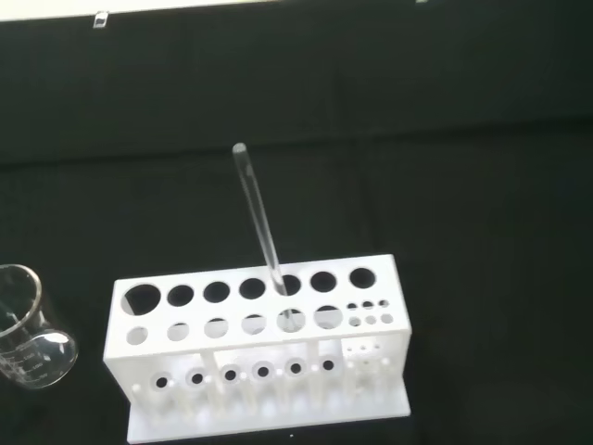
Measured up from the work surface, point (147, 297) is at 7.3 centimetres.
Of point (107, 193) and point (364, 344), point (107, 193) is lower.
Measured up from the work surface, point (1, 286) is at 7.9 centimetres.
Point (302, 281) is 8.9 centimetres above the work surface.
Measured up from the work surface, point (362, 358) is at 1.7 centimetres.
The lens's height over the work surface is 46.3 centimetres.
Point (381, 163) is 0.0 centimetres above the work surface.
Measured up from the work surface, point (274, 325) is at 8.9 centimetres.
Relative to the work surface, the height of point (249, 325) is 7.3 centimetres.
